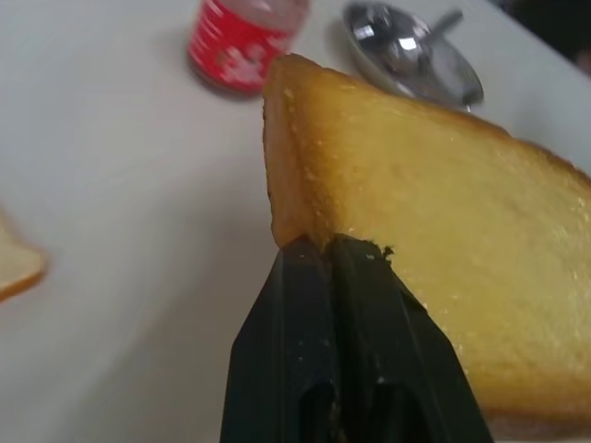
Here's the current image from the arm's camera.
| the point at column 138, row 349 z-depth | 158mm |
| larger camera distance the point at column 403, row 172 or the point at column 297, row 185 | The point at column 403, row 172 |
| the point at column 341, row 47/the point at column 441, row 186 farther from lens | The point at column 341, row 47 |
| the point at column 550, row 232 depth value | 145mm |
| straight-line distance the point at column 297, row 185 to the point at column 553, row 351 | 79mm |
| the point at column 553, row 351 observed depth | 113mm |
